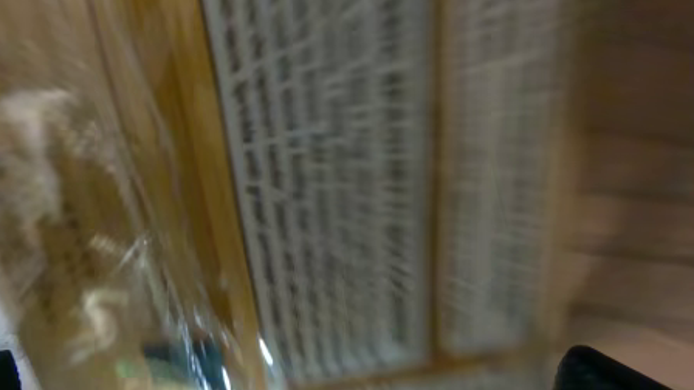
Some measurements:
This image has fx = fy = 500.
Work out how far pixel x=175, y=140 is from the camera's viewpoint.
8.2 centimetres

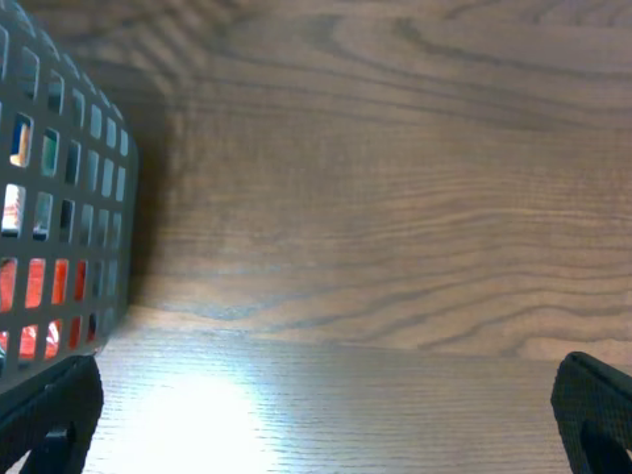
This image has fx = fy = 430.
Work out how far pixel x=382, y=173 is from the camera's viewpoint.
36.6 centimetres

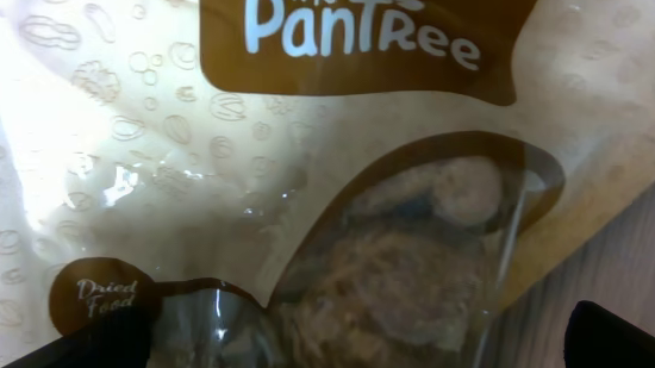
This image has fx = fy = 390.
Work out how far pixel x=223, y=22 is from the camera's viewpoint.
8.5 centimetres

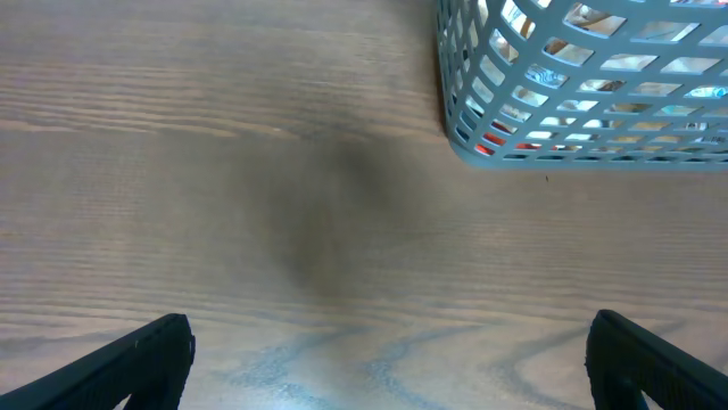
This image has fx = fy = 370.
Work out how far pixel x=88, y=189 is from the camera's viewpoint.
34.2 centimetres

